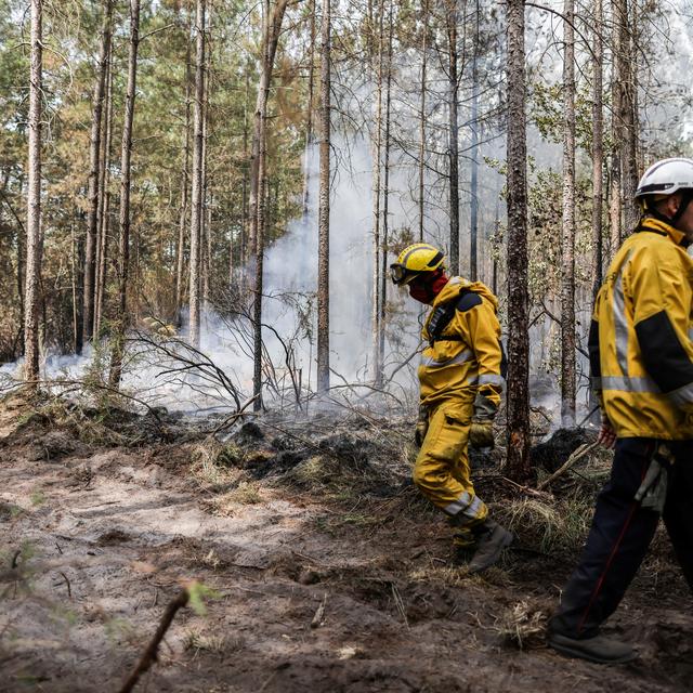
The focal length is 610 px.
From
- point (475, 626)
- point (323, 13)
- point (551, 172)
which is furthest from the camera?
point (551, 172)

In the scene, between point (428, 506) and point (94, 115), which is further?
point (94, 115)

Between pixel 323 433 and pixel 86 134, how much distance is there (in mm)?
17166

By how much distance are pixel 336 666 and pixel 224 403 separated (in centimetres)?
837

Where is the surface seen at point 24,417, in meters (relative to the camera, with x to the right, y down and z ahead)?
(-4.13, 0.91, 7.88)

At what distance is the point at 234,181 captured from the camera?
26.2m

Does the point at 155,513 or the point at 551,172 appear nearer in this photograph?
the point at 155,513

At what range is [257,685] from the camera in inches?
92.9

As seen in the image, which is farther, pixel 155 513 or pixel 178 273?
pixel 178 273

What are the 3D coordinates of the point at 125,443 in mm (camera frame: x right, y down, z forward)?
(-2648, 1159, 7352)

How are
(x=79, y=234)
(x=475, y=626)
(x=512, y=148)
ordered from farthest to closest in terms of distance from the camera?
(x=79, y=234) → (x=512, y=148) → (x=475, y=626)

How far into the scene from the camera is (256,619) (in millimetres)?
3021

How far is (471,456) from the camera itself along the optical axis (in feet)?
20.1

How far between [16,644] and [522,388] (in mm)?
3889

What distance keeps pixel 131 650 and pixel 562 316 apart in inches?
384

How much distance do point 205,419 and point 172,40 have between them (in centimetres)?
1584

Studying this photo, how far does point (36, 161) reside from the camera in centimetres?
1027

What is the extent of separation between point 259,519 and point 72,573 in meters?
1.78

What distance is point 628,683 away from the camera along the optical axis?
2.54 m

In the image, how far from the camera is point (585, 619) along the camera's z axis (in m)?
2.71

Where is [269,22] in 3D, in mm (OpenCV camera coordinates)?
(-1545, -6471, 12266)

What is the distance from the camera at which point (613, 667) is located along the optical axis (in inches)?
106

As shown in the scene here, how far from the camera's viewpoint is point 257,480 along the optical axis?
6.16m
